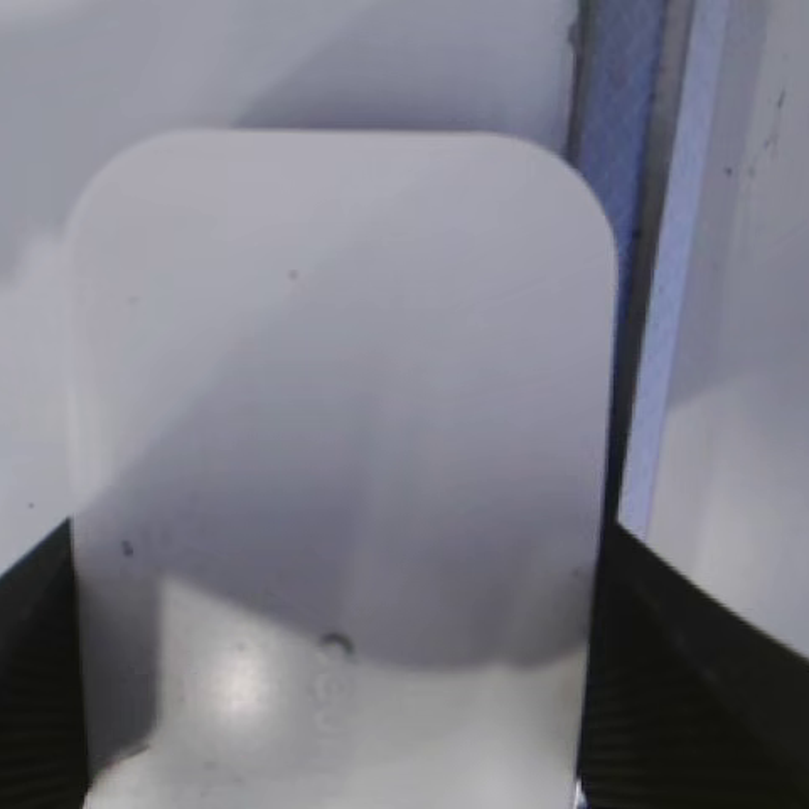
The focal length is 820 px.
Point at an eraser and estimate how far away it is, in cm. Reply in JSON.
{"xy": [346, 455], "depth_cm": 9.6}
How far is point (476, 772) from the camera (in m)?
0.10
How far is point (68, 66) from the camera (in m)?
0.11
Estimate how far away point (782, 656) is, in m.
0.08
